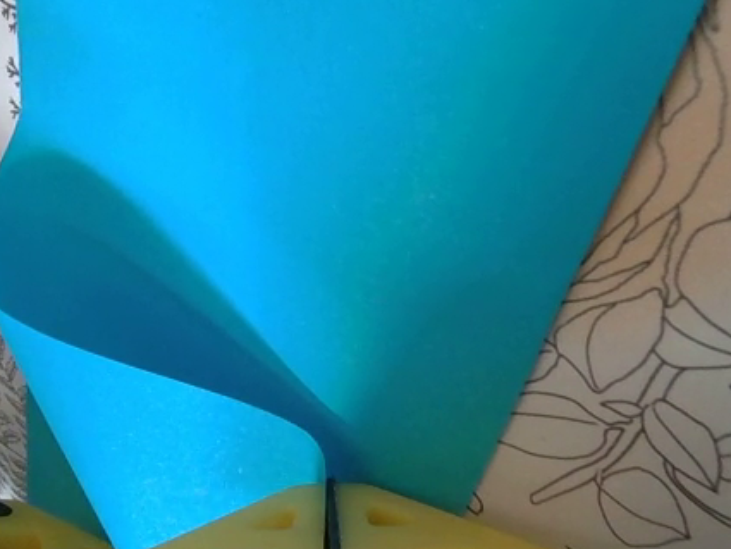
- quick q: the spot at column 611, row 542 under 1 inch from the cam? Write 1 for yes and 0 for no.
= 0
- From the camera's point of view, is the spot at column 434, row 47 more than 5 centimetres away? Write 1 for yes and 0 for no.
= 1
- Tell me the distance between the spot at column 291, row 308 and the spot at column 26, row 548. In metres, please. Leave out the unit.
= 0.10
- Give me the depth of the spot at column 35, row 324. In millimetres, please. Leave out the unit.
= 111
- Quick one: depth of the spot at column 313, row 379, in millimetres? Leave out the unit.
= 89
